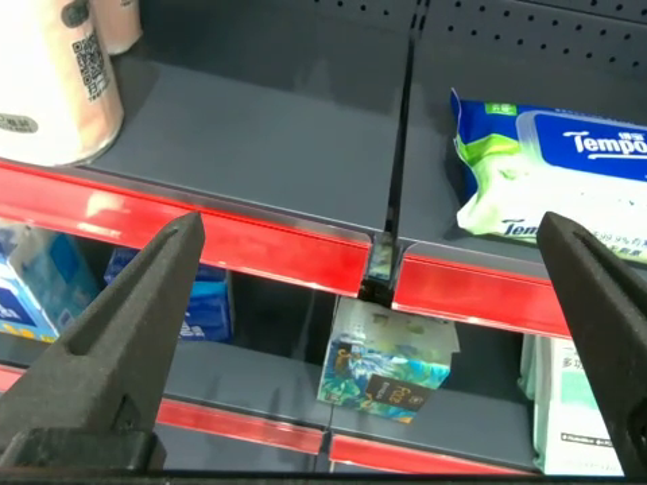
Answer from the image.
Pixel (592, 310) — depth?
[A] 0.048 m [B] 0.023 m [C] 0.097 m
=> [C]
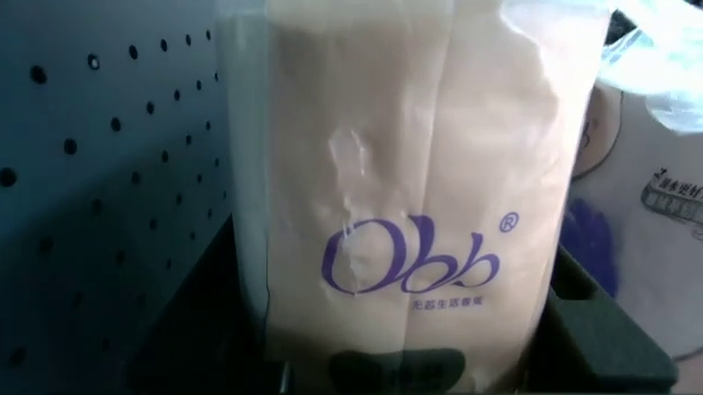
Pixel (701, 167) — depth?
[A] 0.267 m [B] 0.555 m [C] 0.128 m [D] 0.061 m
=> [C]
